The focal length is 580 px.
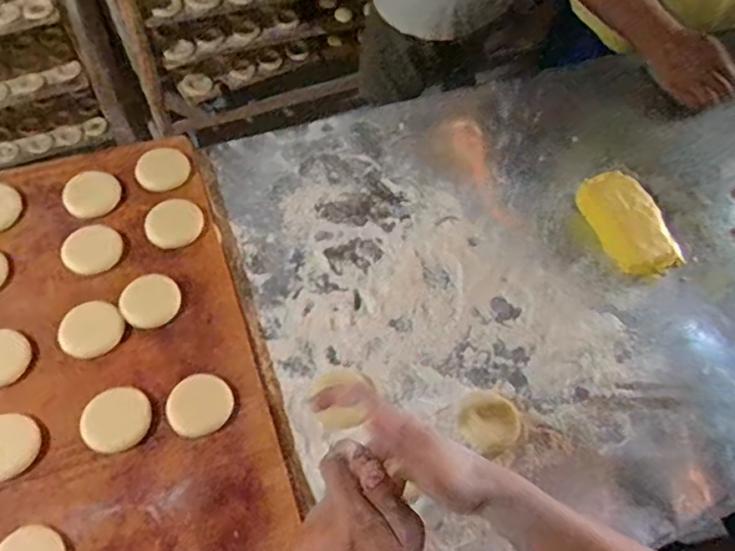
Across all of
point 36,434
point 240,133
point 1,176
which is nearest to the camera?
point 36,434

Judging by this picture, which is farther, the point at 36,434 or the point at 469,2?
the point at 469,2

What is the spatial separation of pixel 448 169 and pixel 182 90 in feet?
3.936

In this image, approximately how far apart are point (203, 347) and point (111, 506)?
17.3cm

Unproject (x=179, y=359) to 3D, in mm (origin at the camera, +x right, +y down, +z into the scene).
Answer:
(-200, 89, 620)

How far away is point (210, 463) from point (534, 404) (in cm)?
34.3

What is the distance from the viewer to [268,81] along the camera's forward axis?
5.907ft

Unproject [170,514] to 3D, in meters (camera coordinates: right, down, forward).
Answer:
(-0.181, 0.220, 0.535)

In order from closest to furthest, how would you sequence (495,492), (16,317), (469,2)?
(495,492) → (16,317) → (469,2)

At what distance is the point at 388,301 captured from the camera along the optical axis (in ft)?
2.262

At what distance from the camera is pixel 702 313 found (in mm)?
698

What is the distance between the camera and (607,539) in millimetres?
437

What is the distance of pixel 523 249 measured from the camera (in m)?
0.738

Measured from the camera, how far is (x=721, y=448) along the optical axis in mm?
616

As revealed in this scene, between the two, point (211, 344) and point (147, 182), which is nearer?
point (211, 344)

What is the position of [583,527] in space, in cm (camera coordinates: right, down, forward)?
(16.1, 18.8, 43.4)

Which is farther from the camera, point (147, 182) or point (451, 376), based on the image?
point (147, 182)

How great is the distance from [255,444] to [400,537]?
0.713 ft

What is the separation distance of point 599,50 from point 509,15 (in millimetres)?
205

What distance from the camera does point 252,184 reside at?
0.765 m

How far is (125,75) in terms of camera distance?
1.599 metres

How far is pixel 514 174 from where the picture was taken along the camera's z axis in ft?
2.599

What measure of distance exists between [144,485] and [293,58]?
1.520 meters
